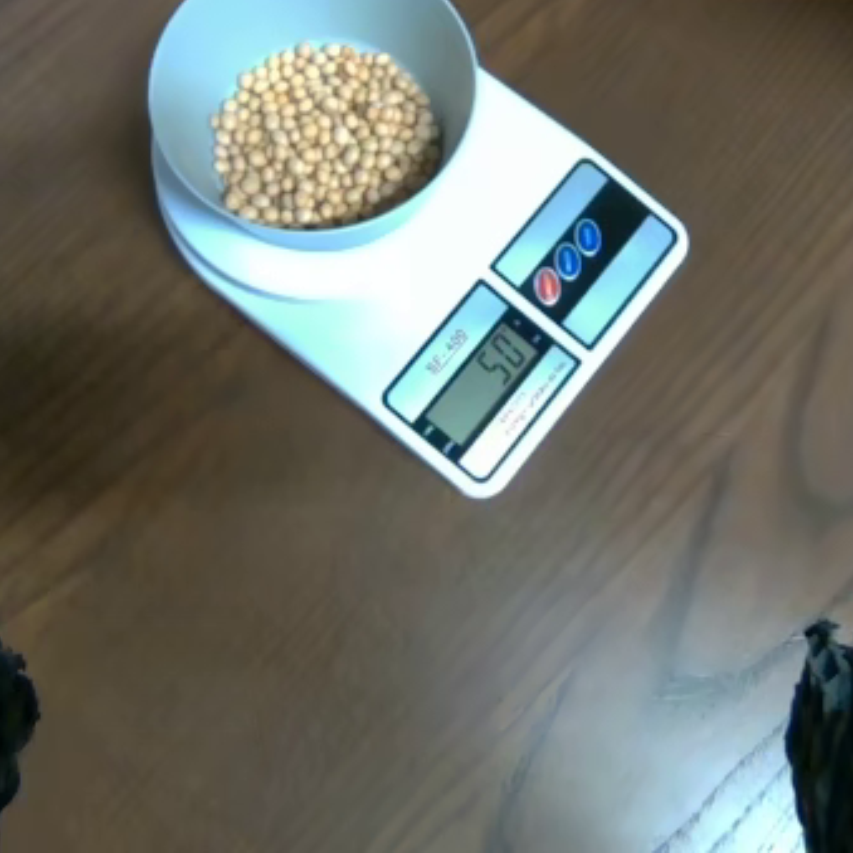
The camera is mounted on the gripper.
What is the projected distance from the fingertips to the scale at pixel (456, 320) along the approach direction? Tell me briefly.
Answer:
The scale: 25.1 cm.
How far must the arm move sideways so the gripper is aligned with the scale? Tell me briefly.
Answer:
My estimate is 1.8 cm to the right.
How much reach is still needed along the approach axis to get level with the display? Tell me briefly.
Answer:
24.0 cm along the approach axis.
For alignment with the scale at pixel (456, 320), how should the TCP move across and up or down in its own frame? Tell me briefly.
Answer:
Shift 1.8 cm to the right and 4.9 cm down.
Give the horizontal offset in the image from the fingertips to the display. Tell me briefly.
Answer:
Best guess: 3.2 cm to the right.
